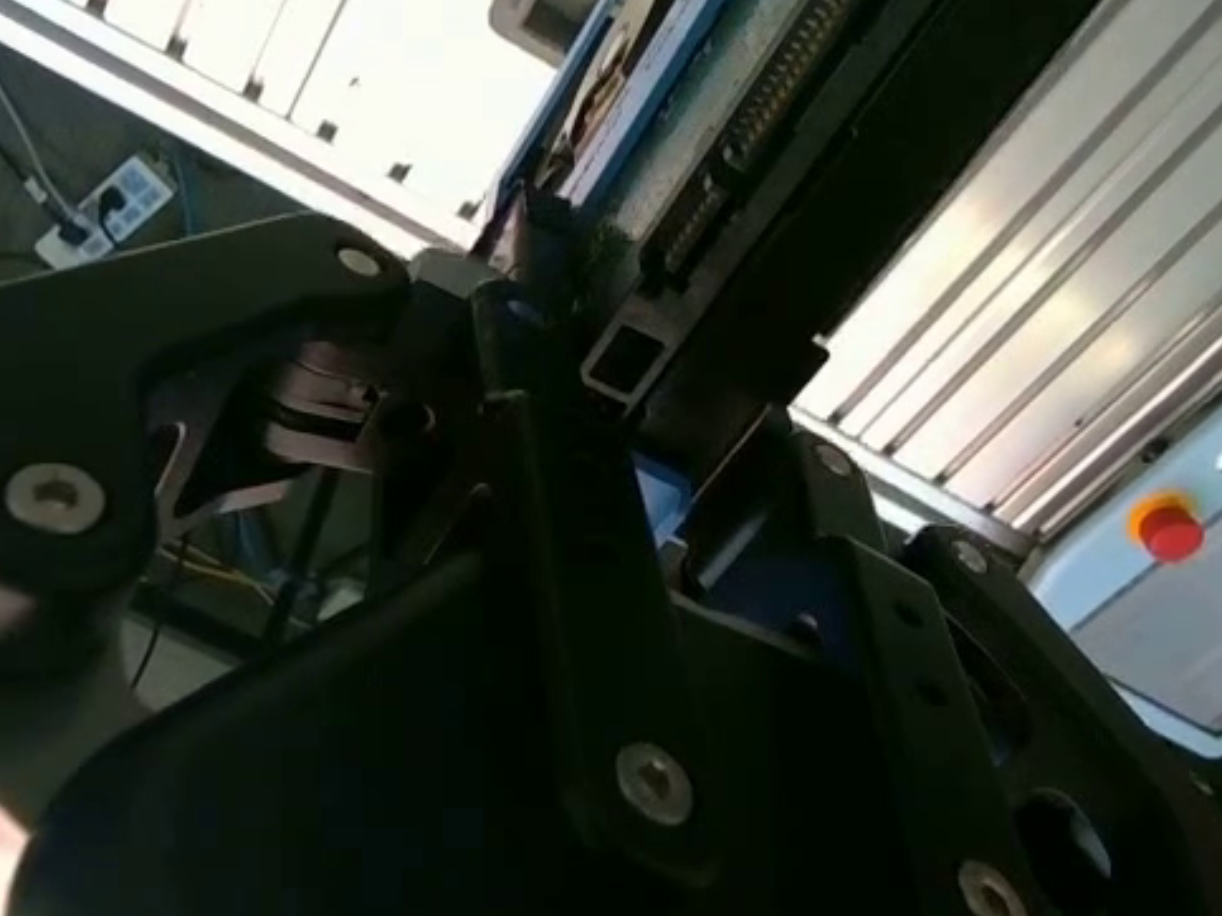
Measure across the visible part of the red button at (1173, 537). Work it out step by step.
Physical span ~ 3.1 cm
Edges: (1147, 511), (1190, 554)
Apparent span = sqrt((1190 - 1147)**2 + (554 - 511)**2) = 61 px
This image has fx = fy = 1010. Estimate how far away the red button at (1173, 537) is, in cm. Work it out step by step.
Depth = focal length * physical span / apparent span = 1010 * 3.1 / 61 = 51.3 cm
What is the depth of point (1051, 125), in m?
0.479
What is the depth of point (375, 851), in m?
0.062
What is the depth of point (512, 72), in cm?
47.8
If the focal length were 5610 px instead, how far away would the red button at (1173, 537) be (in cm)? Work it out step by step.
Depth = focal length * physical span / apparent span = 5610 * 3.1 / 61 = 285.1 cm
